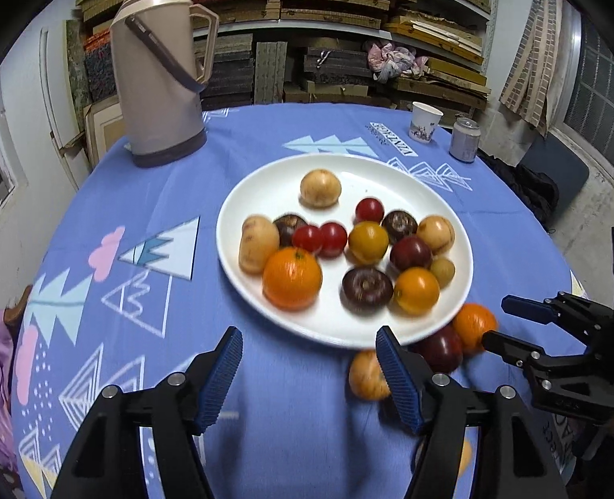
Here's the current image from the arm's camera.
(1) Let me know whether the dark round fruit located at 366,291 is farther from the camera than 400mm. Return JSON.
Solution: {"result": false}
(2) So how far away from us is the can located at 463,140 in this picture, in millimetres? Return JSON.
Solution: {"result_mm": 413}
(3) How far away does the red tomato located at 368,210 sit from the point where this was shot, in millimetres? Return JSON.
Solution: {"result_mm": 252}
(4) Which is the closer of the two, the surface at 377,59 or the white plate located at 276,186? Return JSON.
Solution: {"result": "white plate located at 276,186"}
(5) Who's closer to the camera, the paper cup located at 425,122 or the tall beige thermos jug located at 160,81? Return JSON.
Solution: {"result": "tall beige thermos jug"}
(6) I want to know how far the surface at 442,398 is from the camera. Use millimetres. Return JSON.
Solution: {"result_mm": 60}
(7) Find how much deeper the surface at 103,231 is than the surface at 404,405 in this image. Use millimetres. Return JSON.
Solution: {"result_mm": 185}
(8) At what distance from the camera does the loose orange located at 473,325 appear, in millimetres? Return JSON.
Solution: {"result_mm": 159}
